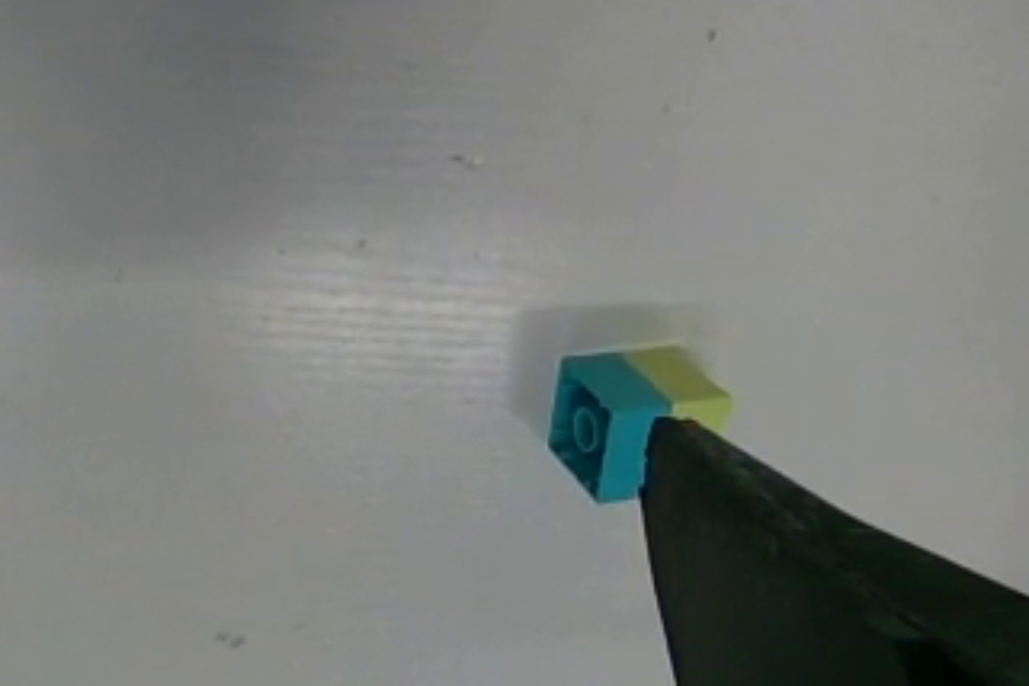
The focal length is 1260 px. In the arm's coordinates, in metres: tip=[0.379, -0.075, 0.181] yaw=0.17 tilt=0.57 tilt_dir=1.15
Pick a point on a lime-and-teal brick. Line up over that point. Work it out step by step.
Lime-and-teal brick: at (613, 395)
Spot straight below the gripper: (82, 90)
Gap right in the picture ≈ 0.140 m
Gap up in the picture ≈ -0.094 m
Picture right, in the arm's axes = (cos(yaw), sin(yaw)) = (cos(0.17), sin(0.17)) = (0.986, 0.169)
Picture up, in the arm's axes = (-sin(yaw), cos(yaw)) = (-0.169, 0.986)
Move = gap right × picture right + gap up × picture up = 0.140 × (0.986, 0.169) + (-0.094) × (-0.169, 0.986) = (0.154, -0.069) m
New position = tip + move = (0.379, -0.075) + (0.154, -0.069) = (0.533, -0.144) m
Length of the move = √(0.154² + (-0.069)²) = 0.169 m
Lined up before moving (within 0.02 m)? 0.169 ≥ 0.02, so no
